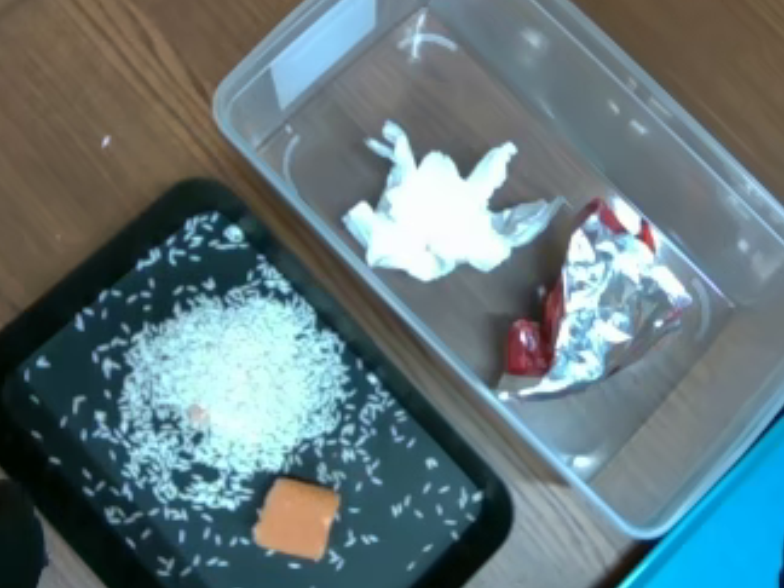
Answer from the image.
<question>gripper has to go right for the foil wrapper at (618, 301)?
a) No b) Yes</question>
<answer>b) Yes</answer>
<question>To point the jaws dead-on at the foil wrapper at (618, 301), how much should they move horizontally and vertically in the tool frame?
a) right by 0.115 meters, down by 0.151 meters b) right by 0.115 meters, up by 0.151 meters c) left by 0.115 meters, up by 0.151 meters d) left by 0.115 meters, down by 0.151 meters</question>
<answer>a) right by 0.115 meters, down by 0.151 meters</answer>
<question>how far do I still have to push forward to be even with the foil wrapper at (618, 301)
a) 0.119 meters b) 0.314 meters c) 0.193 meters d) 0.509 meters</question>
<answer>b) 0.314 meters</answer>
